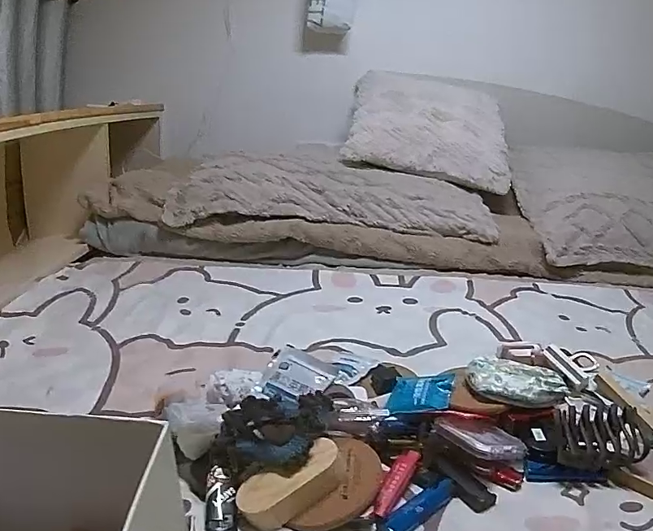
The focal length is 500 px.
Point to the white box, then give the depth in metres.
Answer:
(28,442), 0.259 metres

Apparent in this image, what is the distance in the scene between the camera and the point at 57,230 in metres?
1.071

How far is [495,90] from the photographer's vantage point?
4.194 feet

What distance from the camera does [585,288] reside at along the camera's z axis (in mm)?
861

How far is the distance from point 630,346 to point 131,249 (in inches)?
35.91

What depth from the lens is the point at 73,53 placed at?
1.284 meters

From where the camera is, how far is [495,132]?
3.724 ft

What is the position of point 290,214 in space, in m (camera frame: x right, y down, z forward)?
(-0.070, -0.099, 0.957)

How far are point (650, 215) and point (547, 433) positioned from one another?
2.656 feet

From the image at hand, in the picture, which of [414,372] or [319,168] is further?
[319,168]

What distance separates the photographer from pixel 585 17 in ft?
3.887

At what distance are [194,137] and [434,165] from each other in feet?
2.247

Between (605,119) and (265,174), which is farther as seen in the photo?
(605,119)

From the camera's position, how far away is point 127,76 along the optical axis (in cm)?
131.1

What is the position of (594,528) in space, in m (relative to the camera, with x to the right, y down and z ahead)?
(0.213, 0.201, 0.315)

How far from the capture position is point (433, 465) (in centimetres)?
39.9

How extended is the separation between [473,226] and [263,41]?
0.780m

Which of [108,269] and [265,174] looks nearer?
[108,269]
